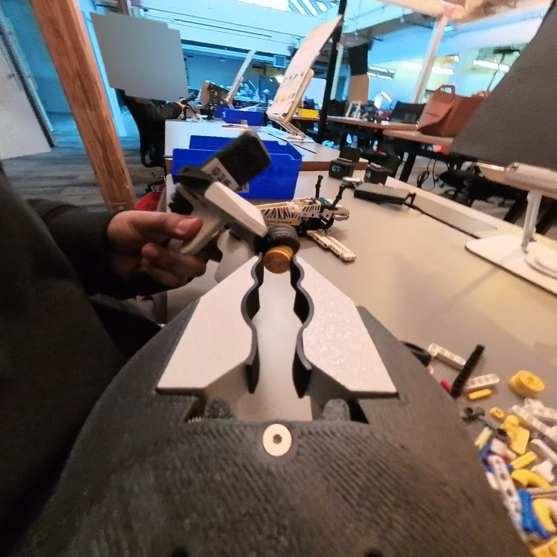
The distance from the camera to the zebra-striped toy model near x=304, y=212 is 40.1 cm.
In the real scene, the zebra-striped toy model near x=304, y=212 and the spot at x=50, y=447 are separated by 38.3 cm, point to point.
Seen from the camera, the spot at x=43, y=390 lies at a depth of 14.3 cm.
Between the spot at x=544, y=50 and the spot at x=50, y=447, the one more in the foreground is the spot at x=50, y=447.
